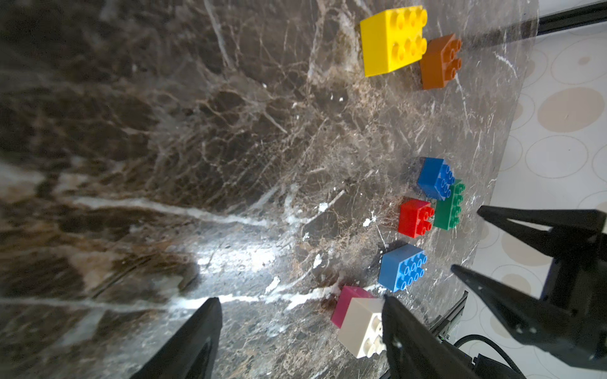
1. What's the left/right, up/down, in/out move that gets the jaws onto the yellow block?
6.1 cm to the right, 10.4 cm up, 10.0 cm forward
